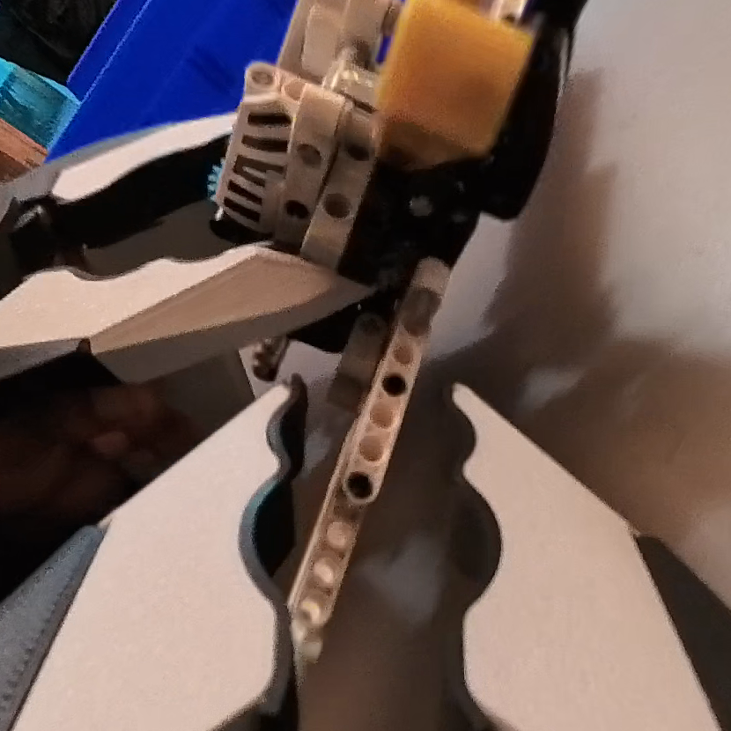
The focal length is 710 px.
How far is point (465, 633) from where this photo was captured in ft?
0.249

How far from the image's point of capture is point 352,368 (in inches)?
6.47

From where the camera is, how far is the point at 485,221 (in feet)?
0.806

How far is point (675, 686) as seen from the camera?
2.71 inches

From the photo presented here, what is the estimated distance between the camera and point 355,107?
0.484ft

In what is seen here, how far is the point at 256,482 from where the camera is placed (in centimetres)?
10.1

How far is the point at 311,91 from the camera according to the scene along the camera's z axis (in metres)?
0.135
